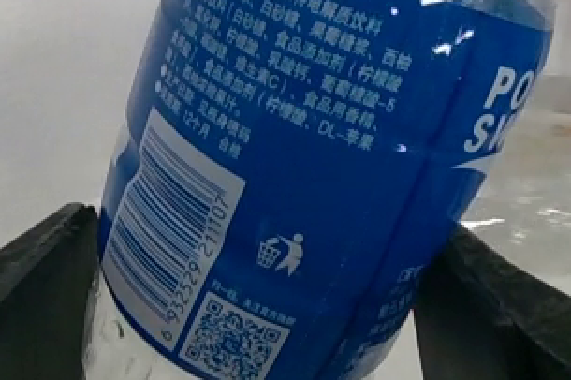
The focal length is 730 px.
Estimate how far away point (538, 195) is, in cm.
28.6
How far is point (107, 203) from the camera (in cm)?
12.5
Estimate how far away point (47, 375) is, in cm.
11.1
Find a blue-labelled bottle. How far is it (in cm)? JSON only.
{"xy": [345, 55], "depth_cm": 9.7}
